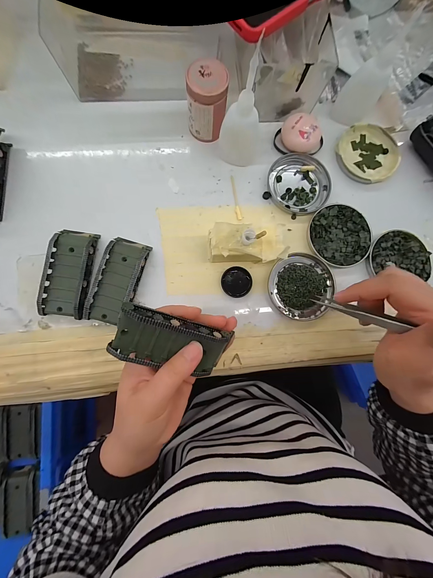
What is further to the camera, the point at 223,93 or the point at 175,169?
the point at 175,169

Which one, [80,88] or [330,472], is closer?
[330,472]

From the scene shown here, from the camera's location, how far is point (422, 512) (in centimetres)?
24.1

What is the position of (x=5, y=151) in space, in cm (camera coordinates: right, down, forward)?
(-24.7, -16.1, 27.0)

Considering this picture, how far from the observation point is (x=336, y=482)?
0.605 feet

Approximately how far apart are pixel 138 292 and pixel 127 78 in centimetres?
27.7

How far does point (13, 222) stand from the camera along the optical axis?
27.1cm

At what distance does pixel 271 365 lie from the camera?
0.27 m

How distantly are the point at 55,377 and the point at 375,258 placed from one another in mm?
389

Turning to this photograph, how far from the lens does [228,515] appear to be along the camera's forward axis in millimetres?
167

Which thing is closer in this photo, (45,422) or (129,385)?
(129,385)

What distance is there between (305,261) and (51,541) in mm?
391

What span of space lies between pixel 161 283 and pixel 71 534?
0.849 feet

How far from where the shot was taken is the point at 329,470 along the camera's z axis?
0.19m

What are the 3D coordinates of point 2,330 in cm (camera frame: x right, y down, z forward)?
(-23.4, 4.6, 25.3)

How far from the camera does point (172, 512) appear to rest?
6.79 inches

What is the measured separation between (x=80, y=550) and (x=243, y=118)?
452 mm

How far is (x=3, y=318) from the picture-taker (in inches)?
10.05

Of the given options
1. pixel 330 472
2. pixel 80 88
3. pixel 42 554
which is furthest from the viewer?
pixel 80 88

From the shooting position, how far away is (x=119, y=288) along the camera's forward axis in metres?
0.26

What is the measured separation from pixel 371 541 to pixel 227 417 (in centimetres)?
18.6

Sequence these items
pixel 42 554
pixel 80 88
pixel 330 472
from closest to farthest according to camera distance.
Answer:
pixel 330 472 → pixel 42 554 → pixel 80 88

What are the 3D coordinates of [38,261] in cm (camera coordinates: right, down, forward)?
(-20.5, -3.2, 26.6)
